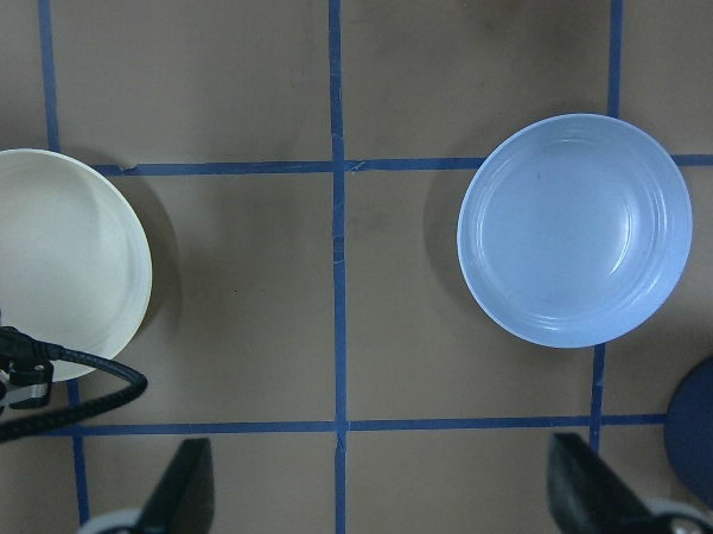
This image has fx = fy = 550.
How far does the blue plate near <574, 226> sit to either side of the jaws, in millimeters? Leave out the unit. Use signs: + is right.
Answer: +199
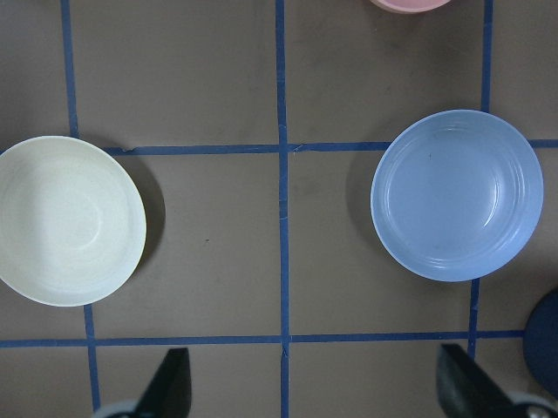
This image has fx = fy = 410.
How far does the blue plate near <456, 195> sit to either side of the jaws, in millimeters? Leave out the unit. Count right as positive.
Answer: +198
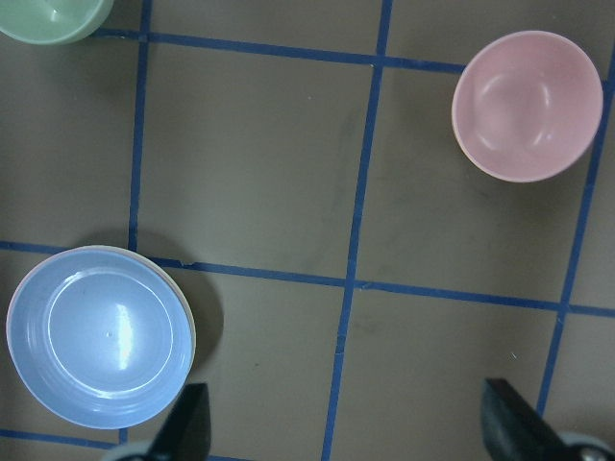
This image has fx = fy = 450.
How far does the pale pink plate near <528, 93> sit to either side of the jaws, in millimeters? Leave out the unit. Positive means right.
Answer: +206
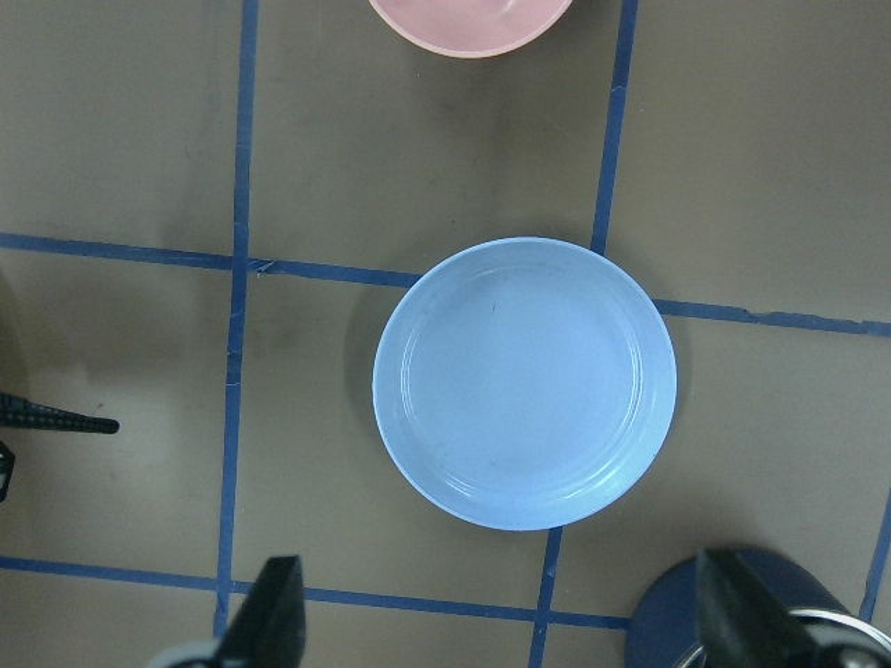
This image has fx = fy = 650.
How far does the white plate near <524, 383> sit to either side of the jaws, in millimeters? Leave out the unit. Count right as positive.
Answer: +40
